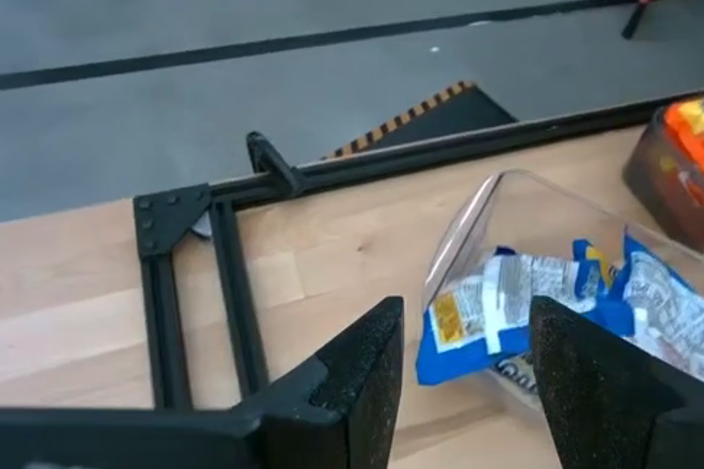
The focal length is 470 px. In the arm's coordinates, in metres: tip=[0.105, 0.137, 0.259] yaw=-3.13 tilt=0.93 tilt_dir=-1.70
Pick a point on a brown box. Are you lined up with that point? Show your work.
Brown box: pixel (678, 191)
Going straight down, the gripper lands at: (368, 460)
Offset right in the image ≈ 0.279 m
Offset up in the image ≈ 0.232 m
Image right, in the arm's axes = (cos(yaw), sin(yaw)) = (cos(-3.13), sin(-3.13)) = (-1.000, -0.012)
Image up, in the arm's axes = (-sin(yaw), cos(yaw)) = (0.012, -1.000)
Move = offset right · image right + offset up · image up = 0.279 · (-1.000, -0.012) + 0.232 · (0.012, -1.000) = (-0.276, -0.235) m
New position = tip + move = (0.105, 0.137) + (-0.276, -0.235) = (-0.171, -0.098) m
Distance to move = √((-0.276)² + (-0.235)²) = 0.362 m
Lined up (within 0.02 m)? 0.362 ≥ 0.02, so no
